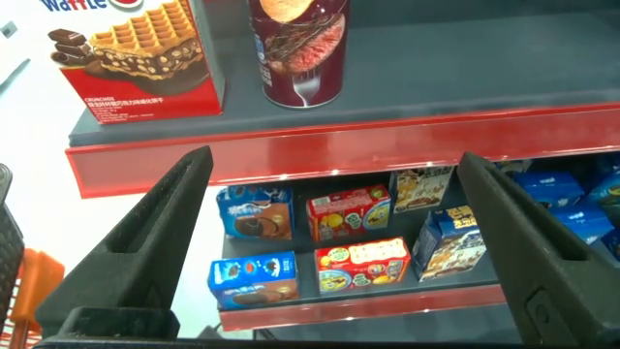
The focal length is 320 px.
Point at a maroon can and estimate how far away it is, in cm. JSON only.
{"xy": [297, 25], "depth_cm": 19.2}
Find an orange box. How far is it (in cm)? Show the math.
Position in the image: (356, 266)
Edge pixels: (318, 271), (409, 258)
Size in the image = sqrt((409 - 318)^2 + (271 - 258)^2) = 92 px
Real size ≈ 13.7 cm
Depth = focal length * real size / size in the image = 320 * 13.7 / 92 = 47.7 cm
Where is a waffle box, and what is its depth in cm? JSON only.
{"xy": [130, 47], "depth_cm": 19.0}
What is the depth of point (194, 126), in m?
0.228
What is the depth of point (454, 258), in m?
0.477
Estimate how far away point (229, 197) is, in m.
0.535
